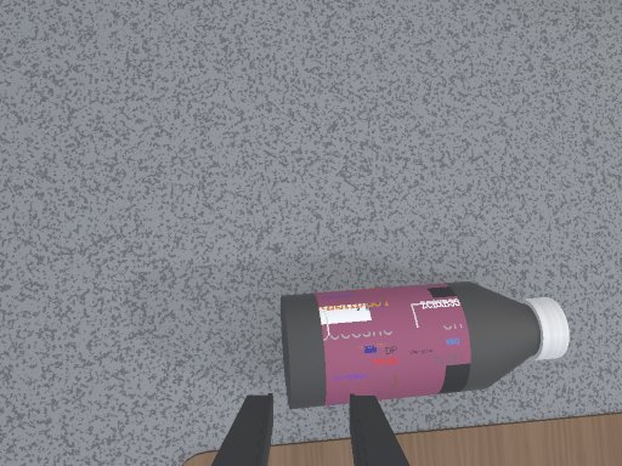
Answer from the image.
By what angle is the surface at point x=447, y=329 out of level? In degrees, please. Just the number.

15

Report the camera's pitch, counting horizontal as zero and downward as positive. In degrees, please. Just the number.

81

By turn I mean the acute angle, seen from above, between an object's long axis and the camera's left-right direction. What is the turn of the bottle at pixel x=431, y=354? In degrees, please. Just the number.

4

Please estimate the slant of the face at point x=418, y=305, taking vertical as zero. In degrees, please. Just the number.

47

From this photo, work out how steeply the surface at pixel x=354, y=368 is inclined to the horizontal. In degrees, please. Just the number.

14

